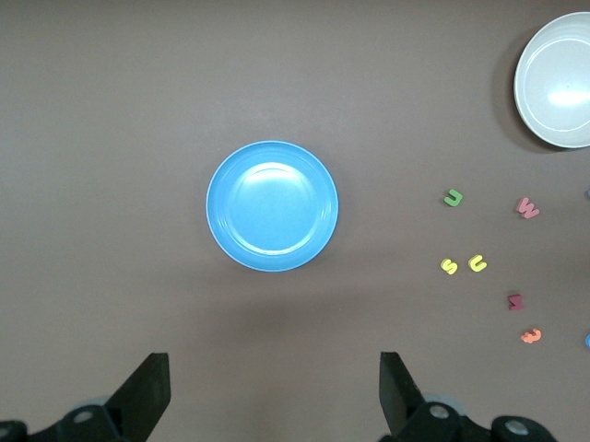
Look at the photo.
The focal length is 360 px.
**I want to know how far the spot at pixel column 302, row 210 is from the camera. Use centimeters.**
55.5 cm

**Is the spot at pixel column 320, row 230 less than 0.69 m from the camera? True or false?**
true

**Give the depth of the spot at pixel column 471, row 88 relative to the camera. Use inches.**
21.8 in

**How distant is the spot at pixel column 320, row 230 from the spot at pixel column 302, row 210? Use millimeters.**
41 mm

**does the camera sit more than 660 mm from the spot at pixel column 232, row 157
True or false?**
false

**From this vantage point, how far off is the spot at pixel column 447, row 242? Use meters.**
0.579 m

